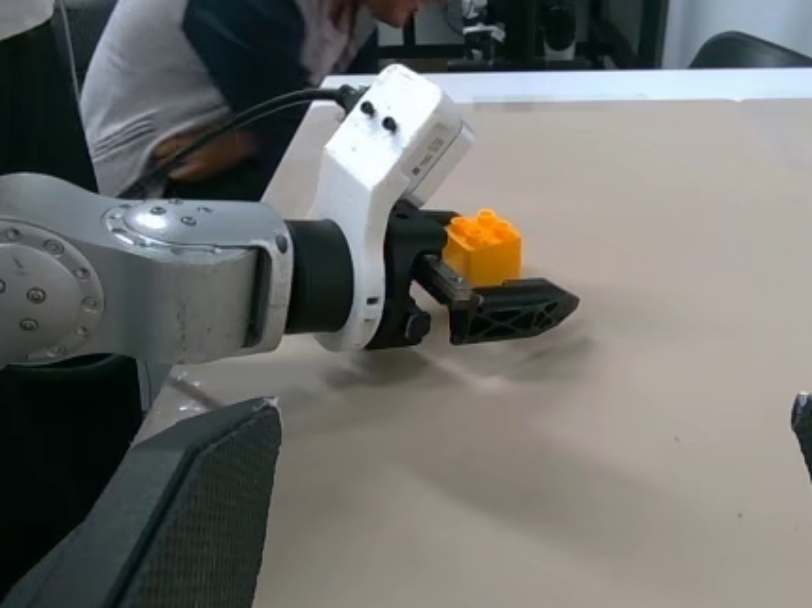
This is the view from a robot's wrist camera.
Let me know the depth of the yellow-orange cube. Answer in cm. 32.0
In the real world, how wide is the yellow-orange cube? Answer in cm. 3.3
